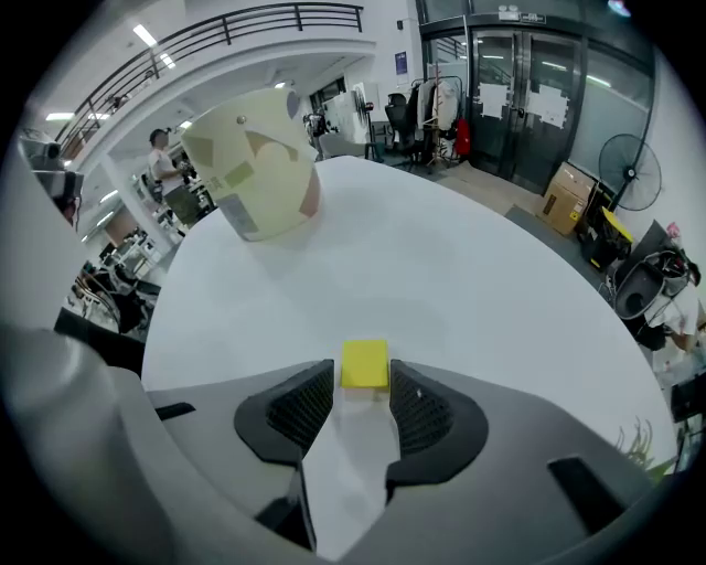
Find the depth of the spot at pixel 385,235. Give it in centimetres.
20.1 centimetres
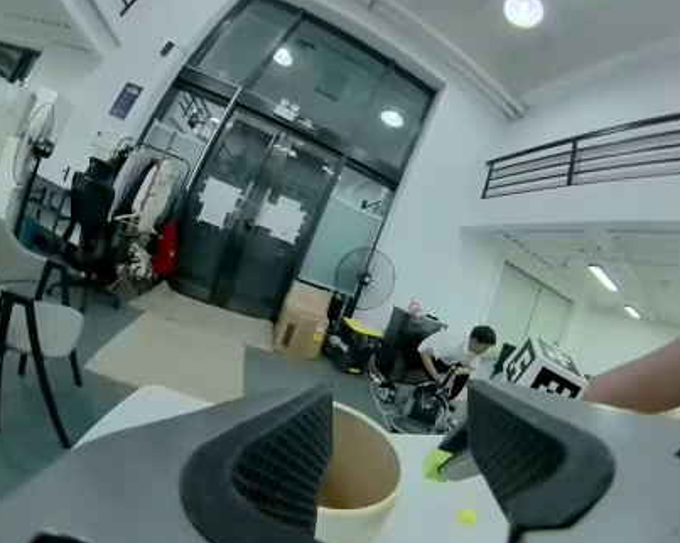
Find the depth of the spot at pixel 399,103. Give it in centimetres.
358.4 centimetres
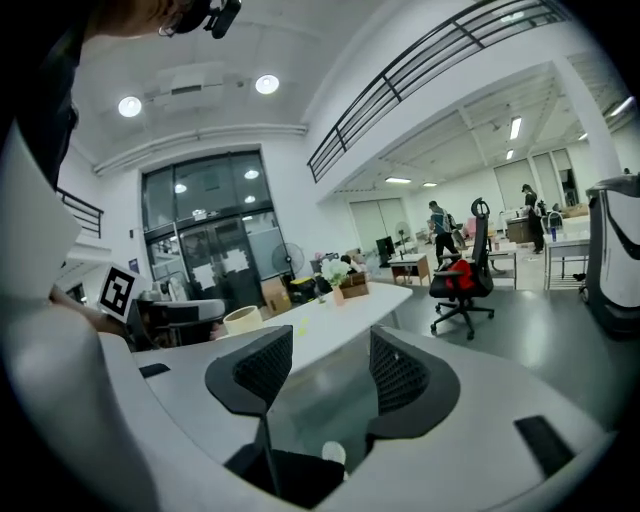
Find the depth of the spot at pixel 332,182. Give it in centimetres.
335.1 centimetres
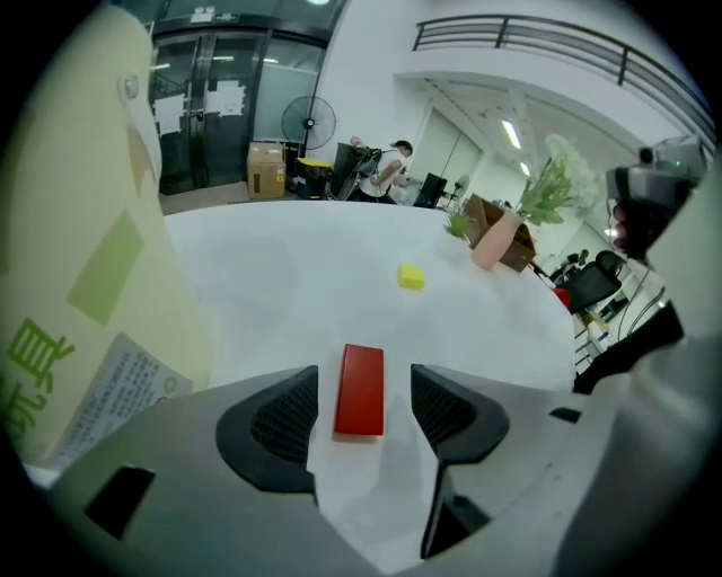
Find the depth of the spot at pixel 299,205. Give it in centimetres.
30.7 centimetres
